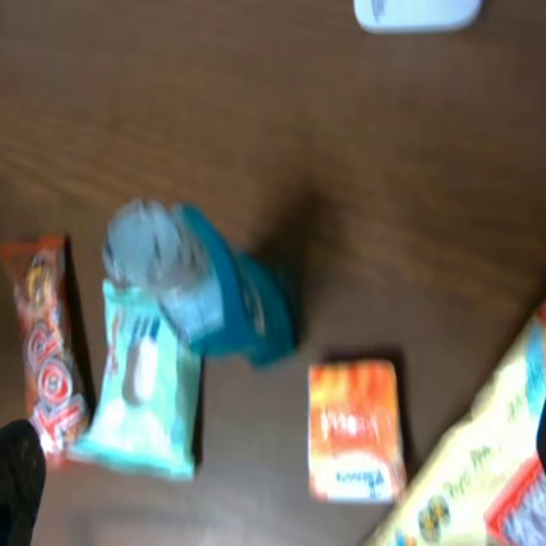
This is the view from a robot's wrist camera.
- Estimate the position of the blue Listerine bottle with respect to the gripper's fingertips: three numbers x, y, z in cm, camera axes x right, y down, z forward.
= (-3.8, -4.0, 8.6)
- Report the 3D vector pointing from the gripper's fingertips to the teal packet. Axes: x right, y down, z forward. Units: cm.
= (-8.7, 7.2, 21.4)
